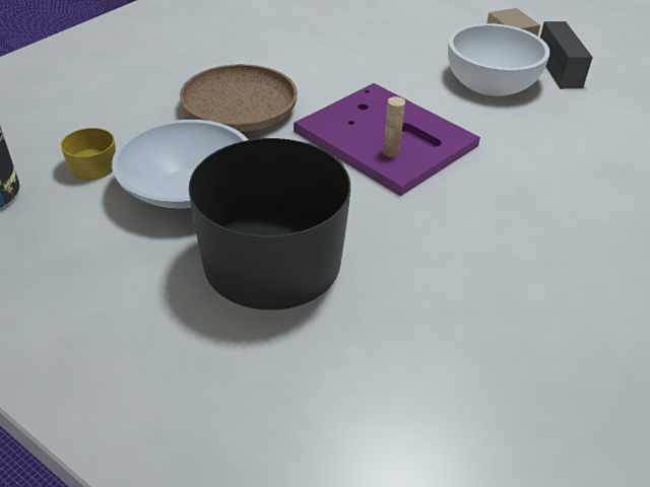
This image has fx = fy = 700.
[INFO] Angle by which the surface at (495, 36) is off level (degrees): 83
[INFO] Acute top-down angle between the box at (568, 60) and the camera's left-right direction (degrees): 86
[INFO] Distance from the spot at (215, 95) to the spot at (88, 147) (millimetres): 148
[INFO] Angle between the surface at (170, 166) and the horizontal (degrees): 31
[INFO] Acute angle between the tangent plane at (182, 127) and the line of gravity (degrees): 29
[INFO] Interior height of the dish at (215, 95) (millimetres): 14
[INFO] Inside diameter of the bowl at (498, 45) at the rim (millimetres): 97
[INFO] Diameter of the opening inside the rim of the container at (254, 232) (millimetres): 114
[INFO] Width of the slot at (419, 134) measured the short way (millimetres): 16
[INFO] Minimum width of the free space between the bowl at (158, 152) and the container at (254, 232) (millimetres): 4
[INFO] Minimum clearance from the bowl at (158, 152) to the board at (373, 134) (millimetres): 74
